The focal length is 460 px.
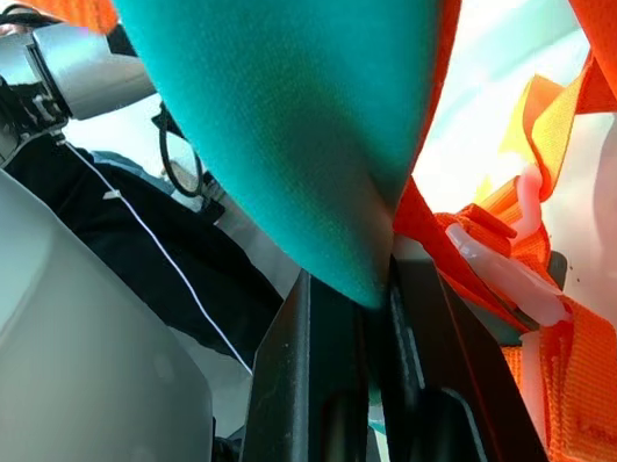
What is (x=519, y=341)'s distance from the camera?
4.29 inches

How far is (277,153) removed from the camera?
0.061 m

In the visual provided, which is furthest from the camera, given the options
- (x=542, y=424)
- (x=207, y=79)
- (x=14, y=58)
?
(x=14, y=58)

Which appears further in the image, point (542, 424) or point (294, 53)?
point (542, 424)

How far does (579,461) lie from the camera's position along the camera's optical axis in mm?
88

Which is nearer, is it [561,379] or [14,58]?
[561,379]

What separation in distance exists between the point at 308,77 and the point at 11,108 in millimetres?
284

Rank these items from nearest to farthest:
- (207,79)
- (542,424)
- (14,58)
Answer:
1. (207,79)
2. (542,424)
3. (14,58)

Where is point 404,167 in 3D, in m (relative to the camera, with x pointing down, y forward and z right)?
(-0.010, 0.072, 0.015)

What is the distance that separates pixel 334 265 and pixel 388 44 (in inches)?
1.25

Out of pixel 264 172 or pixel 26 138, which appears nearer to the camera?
pixel 264 172

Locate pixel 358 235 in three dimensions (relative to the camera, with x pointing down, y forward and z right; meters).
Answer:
(0.001, 0.068, 0.007)

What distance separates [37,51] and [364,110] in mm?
284

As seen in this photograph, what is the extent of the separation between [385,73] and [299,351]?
0.129ft

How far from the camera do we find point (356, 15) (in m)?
0.057

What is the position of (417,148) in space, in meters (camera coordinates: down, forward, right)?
(-0.013, 0.070, 0.017)

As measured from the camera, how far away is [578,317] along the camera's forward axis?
0.111 m

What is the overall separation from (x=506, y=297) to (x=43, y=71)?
0.288 meters

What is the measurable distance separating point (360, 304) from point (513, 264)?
70 mm

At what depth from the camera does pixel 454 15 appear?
2.42 inches

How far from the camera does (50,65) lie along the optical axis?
27.6 centimetres

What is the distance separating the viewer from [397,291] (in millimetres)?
68

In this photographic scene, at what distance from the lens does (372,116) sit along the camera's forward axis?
0.210 feet
